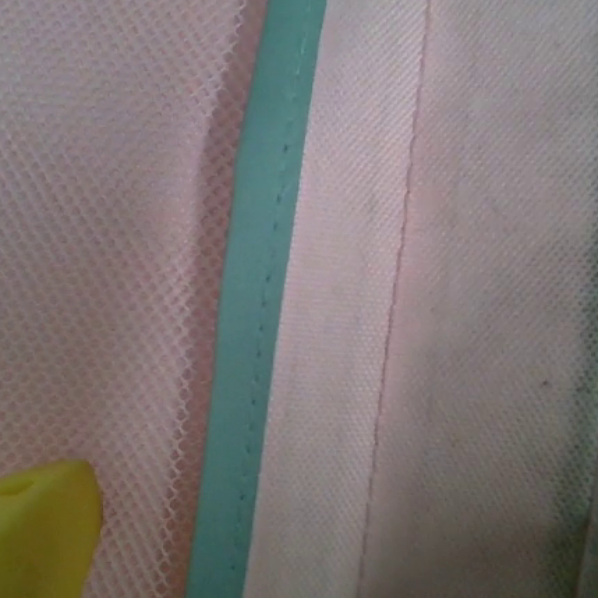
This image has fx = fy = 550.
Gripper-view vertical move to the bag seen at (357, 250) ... up
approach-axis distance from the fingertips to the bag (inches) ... 0.7
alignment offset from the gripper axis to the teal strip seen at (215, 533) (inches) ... 0.7 left, 0.1 down
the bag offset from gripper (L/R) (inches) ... 0.2 right
